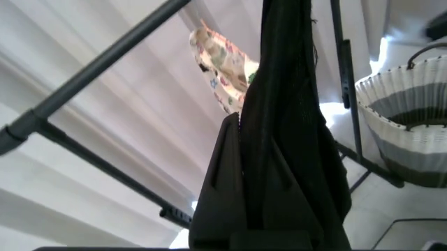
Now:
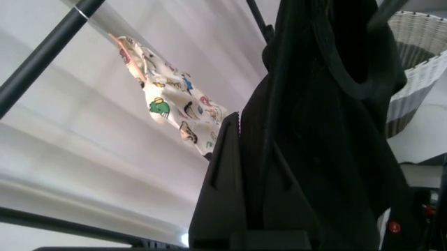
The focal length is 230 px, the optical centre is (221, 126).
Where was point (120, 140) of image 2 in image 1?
[171, 111]
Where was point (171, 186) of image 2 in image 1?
[202, 165]
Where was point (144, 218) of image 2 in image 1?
[170, 185]
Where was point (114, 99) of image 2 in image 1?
[176, 73]
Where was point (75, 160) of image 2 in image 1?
[130, 117]
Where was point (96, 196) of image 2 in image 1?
[138, 154]
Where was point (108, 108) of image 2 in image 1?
[169, 80]
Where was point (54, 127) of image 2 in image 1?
[122, 85]
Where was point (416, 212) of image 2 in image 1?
out of view
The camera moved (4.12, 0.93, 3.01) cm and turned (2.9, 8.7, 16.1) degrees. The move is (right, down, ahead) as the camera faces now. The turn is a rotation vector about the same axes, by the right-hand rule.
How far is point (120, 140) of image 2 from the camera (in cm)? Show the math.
Same point in image 1: (171, 111)
Lens distortion: small
With the camera's turn undone = (171, 111) rotated by (-2.9, -8.7, -16.1) degrees = (133, 142)
Shift in x = 133 - 120 = 13 px
Pixels from centre = 133 - 221 = -88 px
Depth = (focal length * move right - pixels from centre * move ahead) / shift = (230 * 4.12 - (-88) * 3.01) / 13 = (947.6 - (-264.88)) / 13 = 1212.48 / 13 = 93.3 cm
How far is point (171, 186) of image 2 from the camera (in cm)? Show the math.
Same point in image 1: (202, 165)
Lens distortion: small
With the camera's turn undone = (202, 165) rotated by (-2.9, -8.7, -16.1) degrees = (180, 187)
Shift in x = 180 - 171 = 9 px, too small to triangulate
Depth ≈ 122.4 cm
